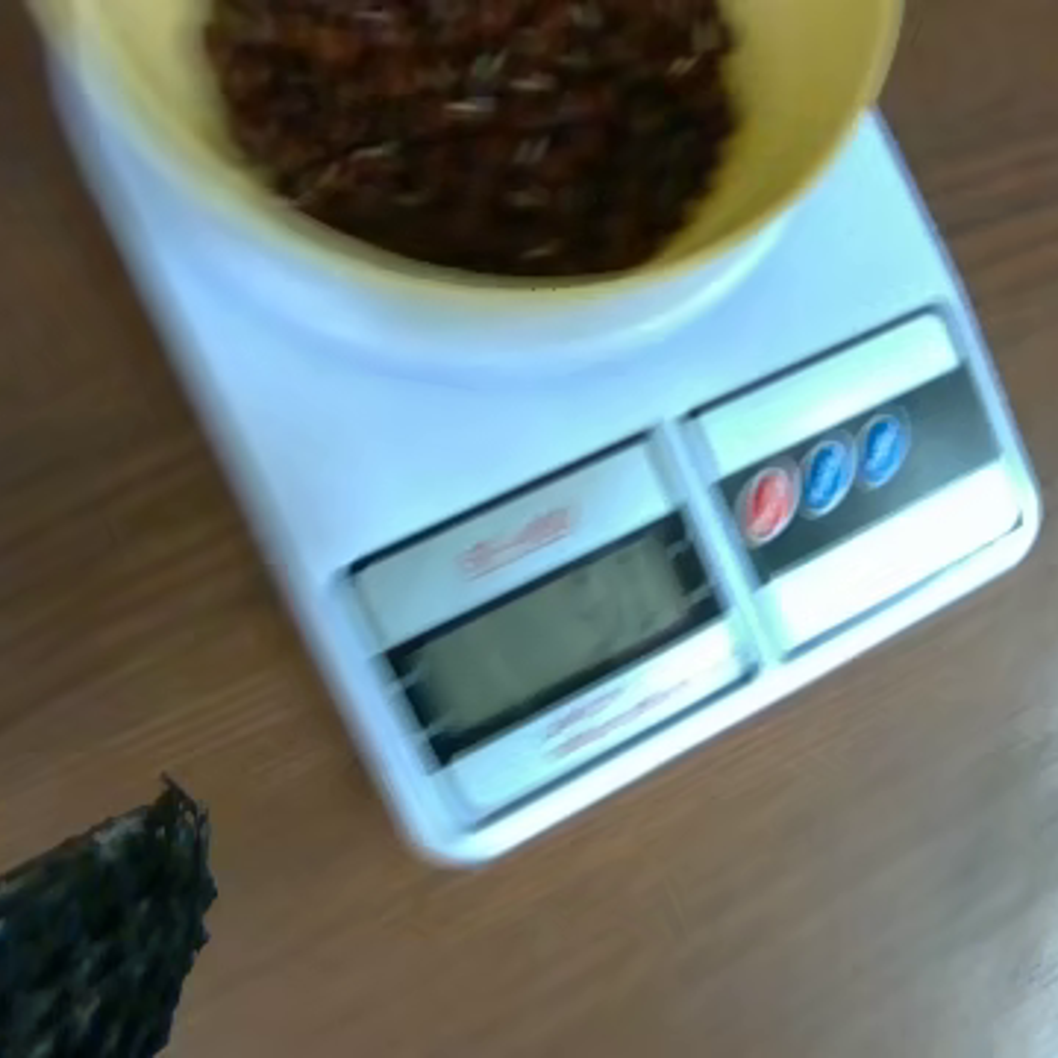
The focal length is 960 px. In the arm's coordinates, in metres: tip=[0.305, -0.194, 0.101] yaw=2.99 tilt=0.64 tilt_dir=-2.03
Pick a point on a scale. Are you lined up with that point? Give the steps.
Scale: at (577, 633)
Spot straight below the gripper: (550, 775)
Error right in the image ~ 0.004 m
Error up in the image ~ 0.027 m
Image right, in the arm's axes = (cos(yaw), sin(yaw)) = (cos(2.99), sin(2.99)) = (-0.989, 0.151)
Image up, in the arm's axes = (-sin(yaw), cos(yaw)) = (-0.151, -0.989)
Move = error right * image right + error up * image up = 0.004 * (-0.989, 0.151) + 0.027 * (-0.151, -0.989) = (-0.008, -0.026) m
New position = tip + move = (0.305, -0.194) + (-0.008, -0.026) = (0.297, -0.220) m
Distance to move = sqrt((-0.008)**2 + (-0.026)**2) = 0.027 m
Lined up (within 0.02 m)? 0.027 >= 0.02, so no
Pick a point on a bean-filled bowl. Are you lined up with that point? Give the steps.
Bean-filled bowl: at (818, 133)
Spot straight below the gripper: (550, 775)
Error right in the image ~ 0.029 m
Error up in the image ~ 0.100 m
Image right, in the arm's axes = (cos(yaw), sin(yaw)) = (cos(2.99), sin(2.99)) = (-0.989, 0.151)
Image up, in the arm's axes = (-sin(yaw), cos(yaw)) = (-0.151, -0.989)
Move = error right * image right + error up * image up = 0.029 * (-0.989, 0.151) + 0.100 * (-0.151, -0.989) = (-0.044, -0.095) m
New position = tip + move = (0.305, -0.194) + (-0.044, -0.095) = (0.261, -0.289) m
Distance to move = sqrt((-0.044)**2 + (-0.095)**2) = 0.105 m
Lined up (within 0.02 m)? 0.105 >= 0.02, so no
